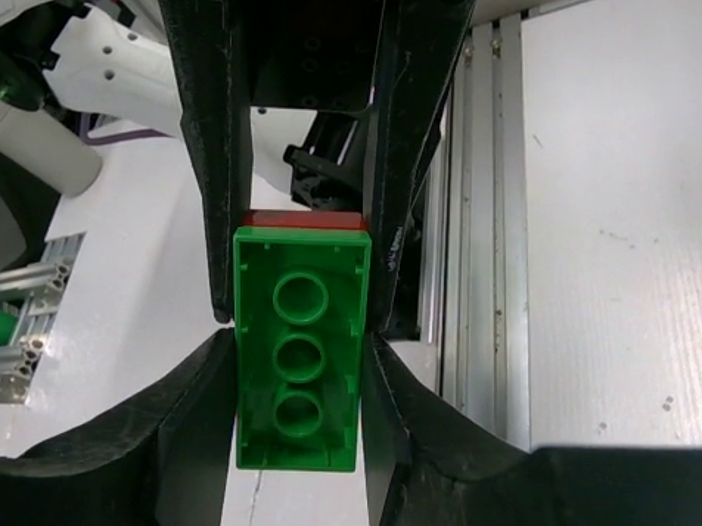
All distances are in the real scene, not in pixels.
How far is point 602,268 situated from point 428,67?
0.342 metres

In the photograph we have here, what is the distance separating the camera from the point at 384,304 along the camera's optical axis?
0.479 ft

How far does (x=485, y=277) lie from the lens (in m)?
0.473

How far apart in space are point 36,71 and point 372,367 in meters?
0.401

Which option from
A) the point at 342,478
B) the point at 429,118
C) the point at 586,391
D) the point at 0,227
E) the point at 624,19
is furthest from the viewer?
the point at 0,227

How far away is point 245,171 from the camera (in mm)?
144

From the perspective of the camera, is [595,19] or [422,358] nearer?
[422,358]

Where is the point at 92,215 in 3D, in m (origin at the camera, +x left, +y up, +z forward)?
(0.361, 0.066, 0.787)

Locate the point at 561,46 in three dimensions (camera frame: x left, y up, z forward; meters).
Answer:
(-0.195, 0.202, 0.548)

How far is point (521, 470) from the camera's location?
4.1 centimetres

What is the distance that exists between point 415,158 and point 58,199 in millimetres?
946

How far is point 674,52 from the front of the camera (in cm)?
48.8

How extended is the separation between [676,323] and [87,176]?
752 millimetres

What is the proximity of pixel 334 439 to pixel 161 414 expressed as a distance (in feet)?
0.252

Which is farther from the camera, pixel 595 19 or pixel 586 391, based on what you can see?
pixel 595 19

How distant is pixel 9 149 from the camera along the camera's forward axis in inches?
28.93

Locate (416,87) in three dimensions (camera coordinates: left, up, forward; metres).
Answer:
(-0.015, 0.040, 0.133)

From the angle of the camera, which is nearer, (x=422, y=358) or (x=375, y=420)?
(x=375, y=420)

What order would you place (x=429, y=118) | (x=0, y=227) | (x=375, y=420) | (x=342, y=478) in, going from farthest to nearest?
(x=0, y=227), (x=342, y=478), (x=429, y=118), (x=375, y=420)

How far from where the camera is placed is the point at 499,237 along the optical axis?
0.487 m

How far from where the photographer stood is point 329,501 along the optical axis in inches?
17.03

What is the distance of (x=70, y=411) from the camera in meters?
0.619

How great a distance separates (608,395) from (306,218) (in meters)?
0.316
